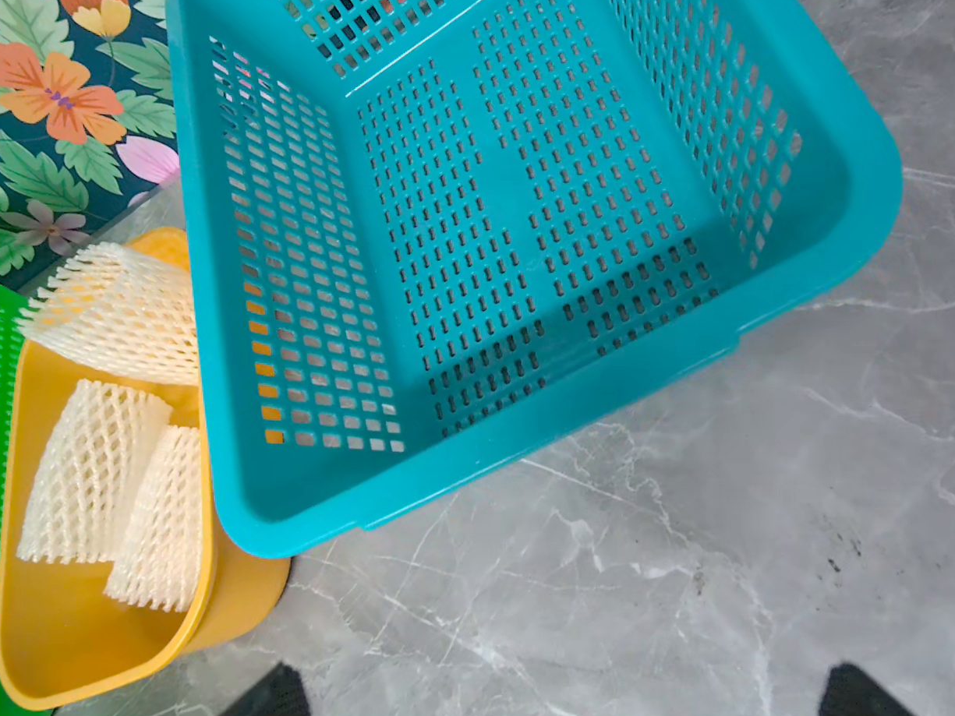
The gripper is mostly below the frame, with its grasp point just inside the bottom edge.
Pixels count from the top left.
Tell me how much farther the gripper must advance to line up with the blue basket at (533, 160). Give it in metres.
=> 0.283m.
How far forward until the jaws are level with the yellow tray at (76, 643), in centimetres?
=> 15.3cm.
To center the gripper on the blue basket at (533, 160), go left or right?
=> Left.
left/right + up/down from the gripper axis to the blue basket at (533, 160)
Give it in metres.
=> Left 0.012m / up 0.065m.
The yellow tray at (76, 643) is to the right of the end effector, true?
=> No.
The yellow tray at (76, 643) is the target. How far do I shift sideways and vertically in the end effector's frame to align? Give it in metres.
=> Left 0.284m / down 0.175m.
